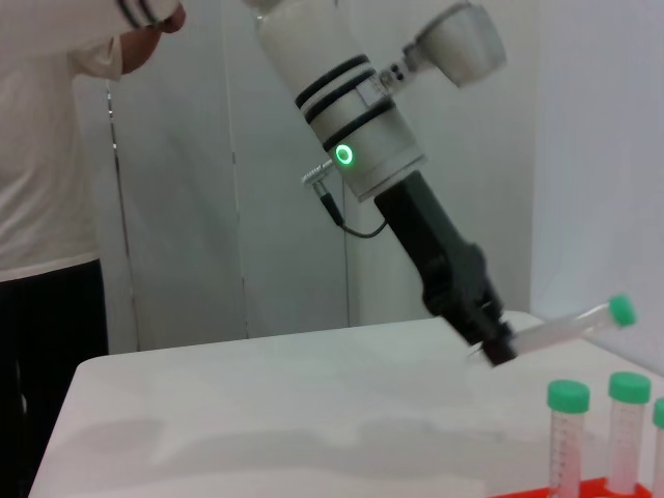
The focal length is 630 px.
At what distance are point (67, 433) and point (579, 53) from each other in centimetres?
71.4

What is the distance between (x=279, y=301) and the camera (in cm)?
215.2

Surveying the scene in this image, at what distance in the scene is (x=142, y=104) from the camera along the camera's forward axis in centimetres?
197.6

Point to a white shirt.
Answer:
(63, 146)

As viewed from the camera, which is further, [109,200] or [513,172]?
[109,200]

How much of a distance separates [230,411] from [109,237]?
5.144 ft

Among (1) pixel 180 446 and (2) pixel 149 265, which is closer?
(1) pixel 180 446

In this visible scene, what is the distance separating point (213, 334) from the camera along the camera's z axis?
214.5 centimetres

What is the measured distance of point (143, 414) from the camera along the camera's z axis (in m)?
0.597

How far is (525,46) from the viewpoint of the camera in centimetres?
105.6

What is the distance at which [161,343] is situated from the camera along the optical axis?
6.929 ft

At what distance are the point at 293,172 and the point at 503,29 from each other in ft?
3.463

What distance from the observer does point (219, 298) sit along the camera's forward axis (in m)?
2.125

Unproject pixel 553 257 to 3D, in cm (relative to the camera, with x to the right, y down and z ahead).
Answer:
(29.4, 1.0, 86.7)

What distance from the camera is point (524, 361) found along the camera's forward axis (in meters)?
0.731

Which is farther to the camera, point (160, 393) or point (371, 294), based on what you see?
point (371, 294)

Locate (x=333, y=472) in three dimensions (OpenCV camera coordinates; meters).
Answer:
(-0.004, 0.174, 0.496)

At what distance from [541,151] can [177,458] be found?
63.0 centimetres
